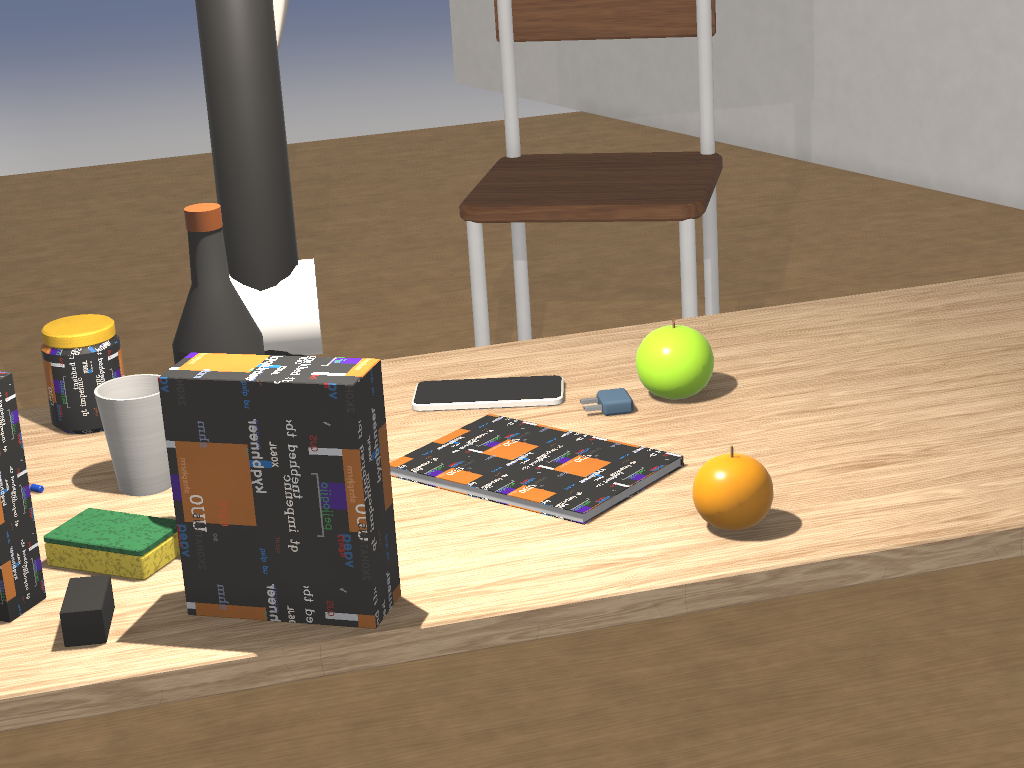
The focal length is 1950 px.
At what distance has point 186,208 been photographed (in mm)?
1605

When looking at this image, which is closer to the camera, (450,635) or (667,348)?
(450,635)

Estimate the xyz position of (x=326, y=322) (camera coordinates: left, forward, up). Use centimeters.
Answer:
(42.0, 441.1, 13.9)

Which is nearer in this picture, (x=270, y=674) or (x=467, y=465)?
(x=270, y=674)

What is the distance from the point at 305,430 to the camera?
1.48 metres

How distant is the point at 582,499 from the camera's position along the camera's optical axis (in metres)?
1.72

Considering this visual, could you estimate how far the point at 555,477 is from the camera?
1772mm

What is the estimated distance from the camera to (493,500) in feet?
5.76

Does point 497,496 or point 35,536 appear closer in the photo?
point 35,536

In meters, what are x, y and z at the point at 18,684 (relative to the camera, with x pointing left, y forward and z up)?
(0.373, 1.474, -0.227)

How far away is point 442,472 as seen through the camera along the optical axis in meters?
1.80

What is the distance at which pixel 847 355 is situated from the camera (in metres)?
2.08

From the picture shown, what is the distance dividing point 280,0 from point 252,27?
17.97 inches

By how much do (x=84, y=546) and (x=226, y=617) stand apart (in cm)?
17.0

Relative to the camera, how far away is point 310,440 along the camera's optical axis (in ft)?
4.87

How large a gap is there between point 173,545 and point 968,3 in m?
3.76

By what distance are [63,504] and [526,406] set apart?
47.4 cm
